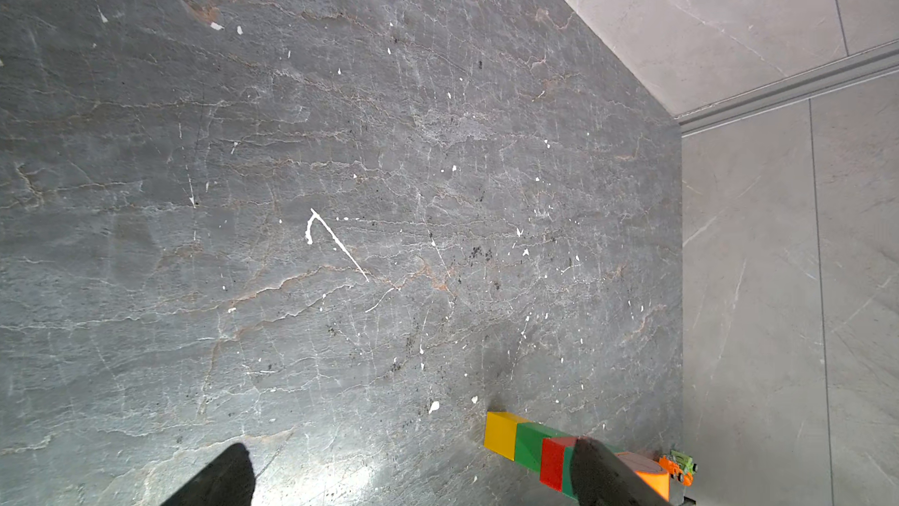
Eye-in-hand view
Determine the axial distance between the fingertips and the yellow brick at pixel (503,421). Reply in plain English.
Around 175 mm forward.
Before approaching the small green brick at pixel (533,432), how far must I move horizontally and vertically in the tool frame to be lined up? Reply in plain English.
It's 104 mm to the right and 165 mm down.
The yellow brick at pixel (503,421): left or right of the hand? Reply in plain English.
Should be right.
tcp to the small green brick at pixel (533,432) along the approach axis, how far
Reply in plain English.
146 mm along the approach axis.
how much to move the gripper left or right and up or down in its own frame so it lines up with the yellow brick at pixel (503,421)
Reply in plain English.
In the end effector's frame, pointing the fingers straight at the yellow brick at pixel (503,421) calls for a shift of 86 mm to the right and 185 mm down.
